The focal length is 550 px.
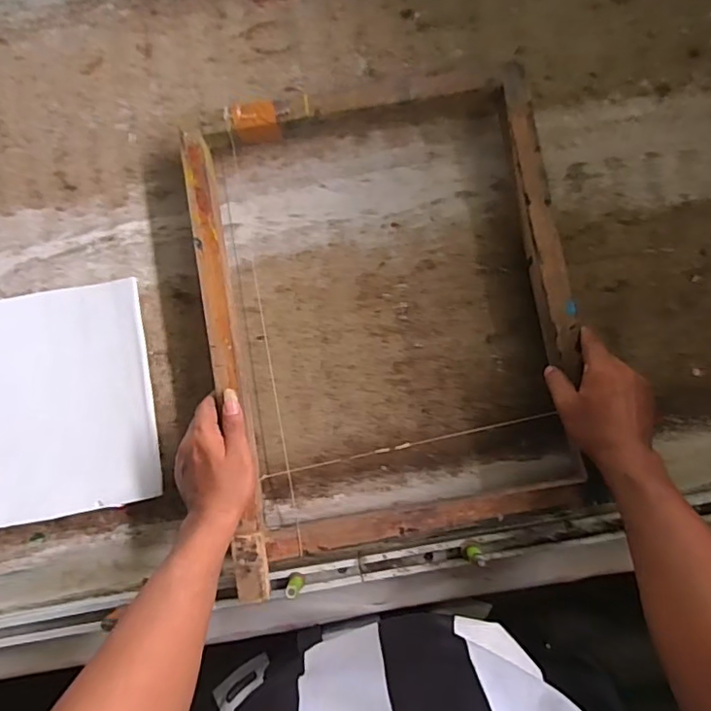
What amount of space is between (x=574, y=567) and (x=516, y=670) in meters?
0.236

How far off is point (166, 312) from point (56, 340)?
4.92 inches

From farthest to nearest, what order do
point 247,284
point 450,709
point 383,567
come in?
point 247,284
point 383,567
point 450,709

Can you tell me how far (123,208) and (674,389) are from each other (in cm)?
69.2

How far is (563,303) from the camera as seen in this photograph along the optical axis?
59.2 centimetres

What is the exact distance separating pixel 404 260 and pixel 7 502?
0.526 metres

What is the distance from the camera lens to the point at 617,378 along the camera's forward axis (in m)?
0.529

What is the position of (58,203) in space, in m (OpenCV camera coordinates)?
(-0.365, -0.187, 0.671)

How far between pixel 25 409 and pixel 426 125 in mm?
582

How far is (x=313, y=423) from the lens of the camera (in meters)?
0.637

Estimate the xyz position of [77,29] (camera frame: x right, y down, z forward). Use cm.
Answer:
(-34.5, -40.4, 67.7)

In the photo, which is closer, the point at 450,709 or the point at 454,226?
the point at 450,709

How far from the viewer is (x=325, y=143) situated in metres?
0.676

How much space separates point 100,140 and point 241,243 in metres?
0.220

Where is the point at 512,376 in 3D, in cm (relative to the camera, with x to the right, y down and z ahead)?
(18.2, 2.4, 63.5)

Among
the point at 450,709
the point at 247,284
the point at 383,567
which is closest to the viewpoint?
the point at 450,709

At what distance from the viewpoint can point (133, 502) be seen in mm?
613

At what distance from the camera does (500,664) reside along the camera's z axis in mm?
400

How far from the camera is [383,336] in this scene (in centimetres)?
64.5

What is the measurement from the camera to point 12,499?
0.604 meters

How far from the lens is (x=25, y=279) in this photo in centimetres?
65.7

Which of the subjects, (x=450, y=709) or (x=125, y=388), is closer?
(x=450, y=709)

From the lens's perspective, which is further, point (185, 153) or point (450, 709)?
point (185, 153)
